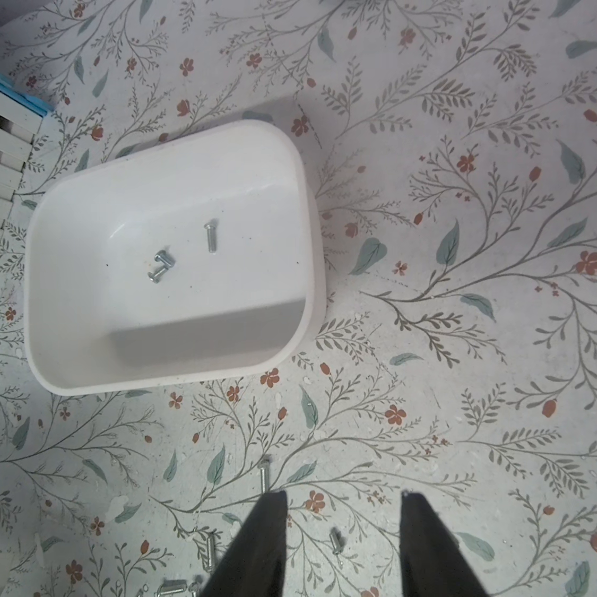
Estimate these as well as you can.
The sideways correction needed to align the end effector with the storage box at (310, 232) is 2 cm to the left.
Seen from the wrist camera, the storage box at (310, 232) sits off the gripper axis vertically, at 3 cm up.
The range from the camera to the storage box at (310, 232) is 23 cm.
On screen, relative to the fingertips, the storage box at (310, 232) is higher.
